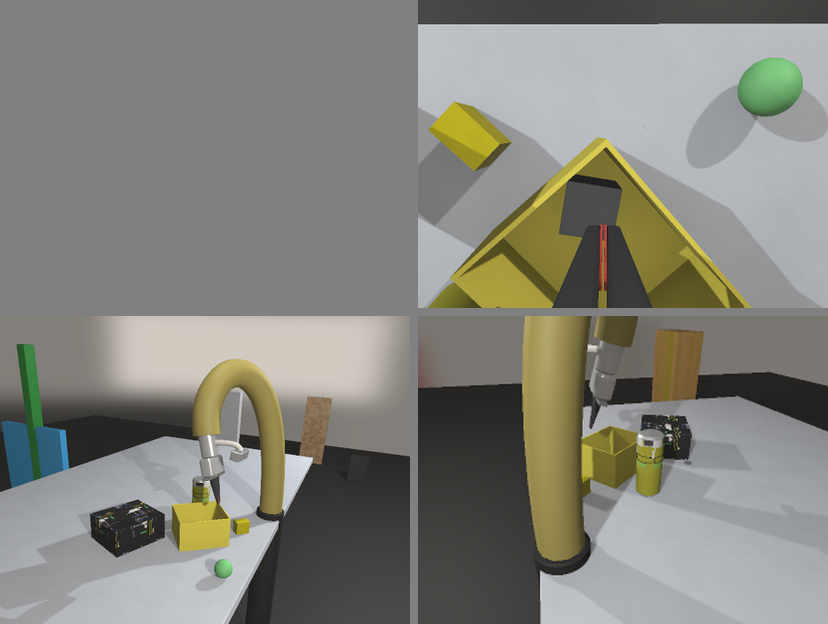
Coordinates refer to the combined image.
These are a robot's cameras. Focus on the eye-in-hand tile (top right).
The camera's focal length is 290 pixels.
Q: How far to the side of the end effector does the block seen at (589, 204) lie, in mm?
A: Left by 10mm
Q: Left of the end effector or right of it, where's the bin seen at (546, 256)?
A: Left
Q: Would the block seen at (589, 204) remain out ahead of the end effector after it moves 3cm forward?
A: Yes
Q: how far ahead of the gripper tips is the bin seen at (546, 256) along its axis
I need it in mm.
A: 88mm
